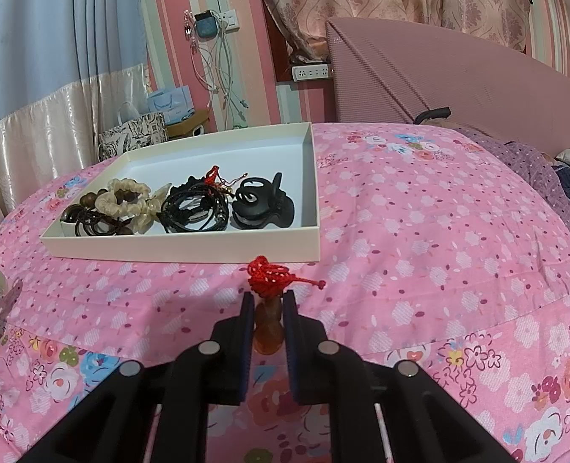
Measured from the camera, the closer of point (482, 301) and the tray at pixel (181, 248) is point (482, 301).
When the red knot at pixel (269, 278) and point (323, 8) are compared by camera distance, the farther is point (323, 8).
The pink headboard at pixel (455, 79) has a depth from the camera of 75.7 centimeters.
The range from the camera to point (291, 443) is 9.7 centimeters.
